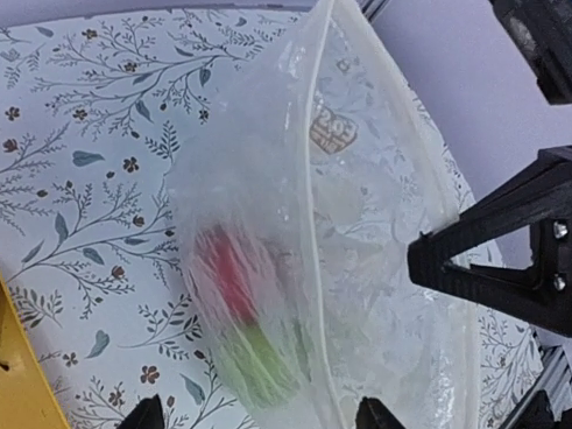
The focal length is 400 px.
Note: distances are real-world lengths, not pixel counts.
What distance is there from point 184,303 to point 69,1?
40.0 centimetres

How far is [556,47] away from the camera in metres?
0.109

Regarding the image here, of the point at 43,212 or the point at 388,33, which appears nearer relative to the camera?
the point at 43,212

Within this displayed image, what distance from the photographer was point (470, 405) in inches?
6.13

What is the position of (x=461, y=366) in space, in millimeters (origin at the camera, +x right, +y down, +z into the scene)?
(80, 68, 160)

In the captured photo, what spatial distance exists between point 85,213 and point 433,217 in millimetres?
301

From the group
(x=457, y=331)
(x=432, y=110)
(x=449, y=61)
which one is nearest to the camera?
(x=457, y=331)

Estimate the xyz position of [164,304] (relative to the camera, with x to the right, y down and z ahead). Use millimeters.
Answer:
(-106, 80, 332)

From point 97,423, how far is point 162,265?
153mm

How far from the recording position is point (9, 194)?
0.303 m

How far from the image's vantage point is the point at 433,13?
61.4 cm

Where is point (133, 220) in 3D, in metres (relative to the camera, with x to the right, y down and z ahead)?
(-0.141, 0.006, 0.349)

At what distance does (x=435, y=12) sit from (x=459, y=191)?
0.321 metres

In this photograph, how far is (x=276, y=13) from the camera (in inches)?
22.47

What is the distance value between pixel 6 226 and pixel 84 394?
0.532 feet

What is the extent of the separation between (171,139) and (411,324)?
0.317m

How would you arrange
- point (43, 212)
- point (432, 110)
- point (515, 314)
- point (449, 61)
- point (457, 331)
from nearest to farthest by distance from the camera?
point (515, 314) → point (457, 331) → point (43, 212) → point (449, 61) → point (432, 110)

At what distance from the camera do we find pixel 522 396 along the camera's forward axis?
48.7 cm

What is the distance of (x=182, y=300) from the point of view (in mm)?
342

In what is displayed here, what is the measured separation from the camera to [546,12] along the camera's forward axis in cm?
10.6

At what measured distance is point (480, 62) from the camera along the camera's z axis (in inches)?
22.68

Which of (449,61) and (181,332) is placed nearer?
(181,332)

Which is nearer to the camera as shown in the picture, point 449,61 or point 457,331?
point 457,331
